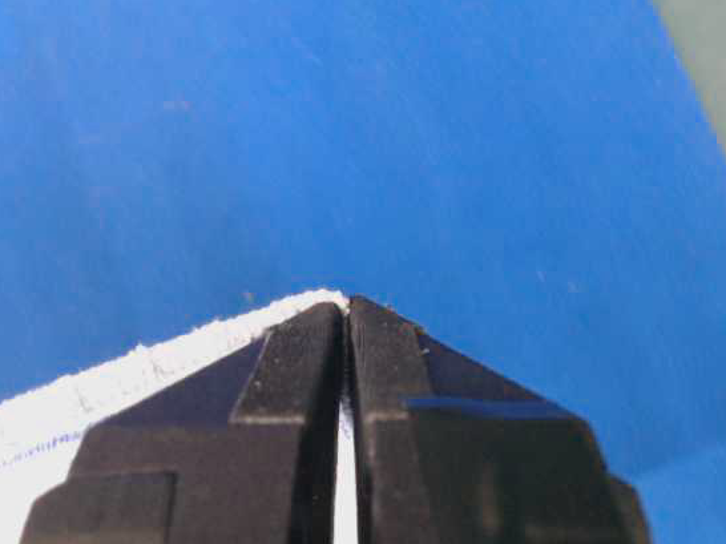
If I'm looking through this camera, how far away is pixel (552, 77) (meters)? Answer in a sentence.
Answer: From the lens, pixel (552, 77) is about 0.282 m away.
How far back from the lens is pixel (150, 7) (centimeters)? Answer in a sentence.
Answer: The range from the camera to pixel (150, 7) is 27.9 cm.
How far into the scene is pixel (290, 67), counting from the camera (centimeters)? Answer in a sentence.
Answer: The range from the camera to pixel (290, 67) is 27.6 cm.
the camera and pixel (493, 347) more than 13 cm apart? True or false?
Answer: True
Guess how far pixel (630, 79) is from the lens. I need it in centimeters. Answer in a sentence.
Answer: Pixel (630, 79) sits 28.4 cm from the camera.
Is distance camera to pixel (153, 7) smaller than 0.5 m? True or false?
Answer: True
